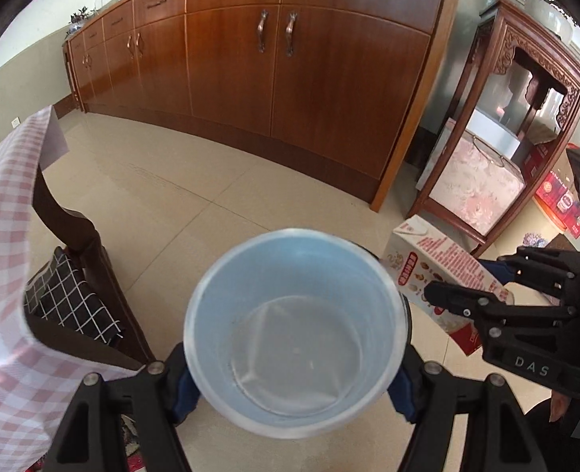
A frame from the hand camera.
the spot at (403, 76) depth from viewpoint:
44 cm
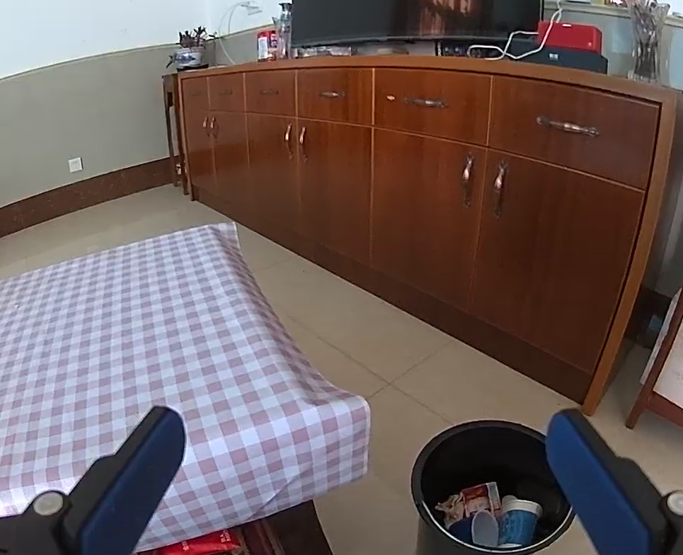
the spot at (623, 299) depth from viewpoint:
77 cm
